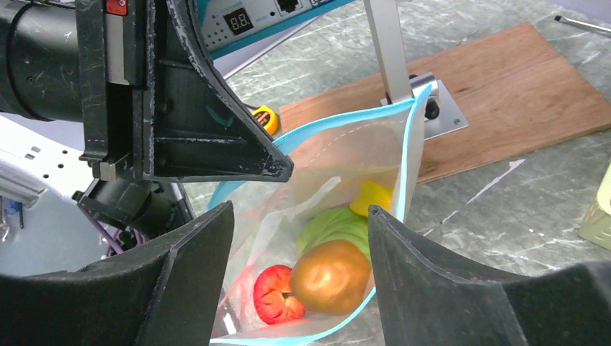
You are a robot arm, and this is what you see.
From the end effector fingertips to the pale green basket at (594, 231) it is 35.1 centimetres.
The straight-line distance between the gripper tips and the red fruit is 23.3 centimetres.
